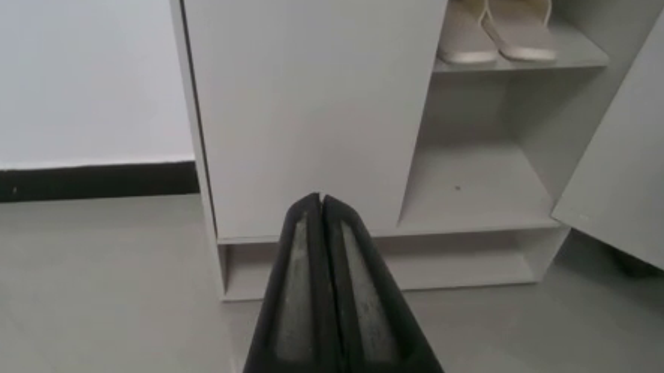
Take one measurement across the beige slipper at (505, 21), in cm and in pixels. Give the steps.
Actual span ≈ 8.2 cm
Edge pixels: (483, 21), (547, 21)
Apparent span = 547 − 483 = 64 px
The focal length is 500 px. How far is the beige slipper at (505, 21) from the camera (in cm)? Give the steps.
Distance from the camera = focal length × actual span / apparent span = 500 × 8.2 / 64 = 64.1 cm
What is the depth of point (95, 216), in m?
0.89
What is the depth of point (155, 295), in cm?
78.7
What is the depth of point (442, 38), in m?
0.59
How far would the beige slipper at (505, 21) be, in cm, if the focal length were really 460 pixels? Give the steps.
Distance from the camera = focal length × actual span / apparent span = 460 × 8.2 / 64 = 58.9 cm
